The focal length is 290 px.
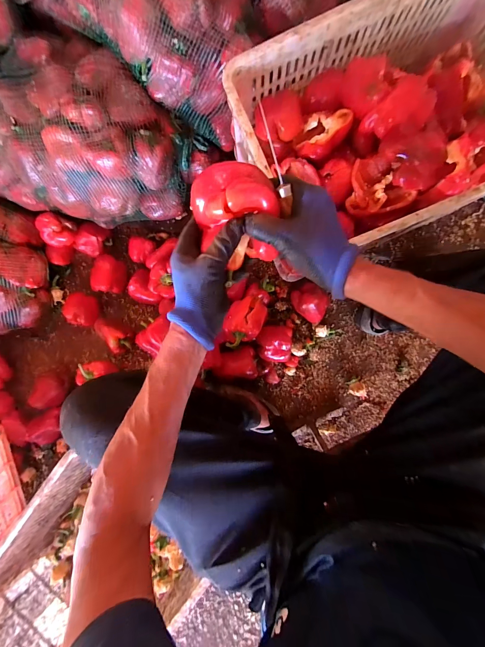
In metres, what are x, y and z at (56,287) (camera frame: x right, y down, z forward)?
(-0.574, -0.112, 0.881)

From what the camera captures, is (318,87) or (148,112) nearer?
(318,87)

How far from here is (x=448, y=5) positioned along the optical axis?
0.528 m

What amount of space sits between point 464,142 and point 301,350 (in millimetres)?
516

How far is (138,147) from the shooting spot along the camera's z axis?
0.620 m

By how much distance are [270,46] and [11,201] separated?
0.738 m

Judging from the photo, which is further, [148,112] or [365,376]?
[365,376]

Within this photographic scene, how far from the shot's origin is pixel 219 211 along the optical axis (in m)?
0.316

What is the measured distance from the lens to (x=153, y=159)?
2.067 ft

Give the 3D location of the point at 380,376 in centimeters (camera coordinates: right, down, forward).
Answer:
(37.7, 14.4, 77.9)

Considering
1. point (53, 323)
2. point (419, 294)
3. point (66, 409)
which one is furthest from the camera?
point (53, 323)

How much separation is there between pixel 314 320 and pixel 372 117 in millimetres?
435

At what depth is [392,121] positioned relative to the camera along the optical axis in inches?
17.71

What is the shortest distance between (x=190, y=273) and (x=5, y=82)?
73.4cm

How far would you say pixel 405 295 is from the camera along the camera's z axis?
0.279 meters

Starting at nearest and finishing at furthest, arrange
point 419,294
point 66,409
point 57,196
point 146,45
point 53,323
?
point 419,294
point 66,409
point 146,45
point 57,196
point 53,323

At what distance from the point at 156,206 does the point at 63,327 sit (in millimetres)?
493

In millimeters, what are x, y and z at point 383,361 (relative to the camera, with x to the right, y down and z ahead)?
(387, 105, 782)

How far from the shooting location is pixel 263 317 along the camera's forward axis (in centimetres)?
71.3

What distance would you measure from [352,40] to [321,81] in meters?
0.071

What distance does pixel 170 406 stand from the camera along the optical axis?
1.082 feet

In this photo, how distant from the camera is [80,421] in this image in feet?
1.165

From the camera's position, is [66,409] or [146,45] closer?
[66,409]
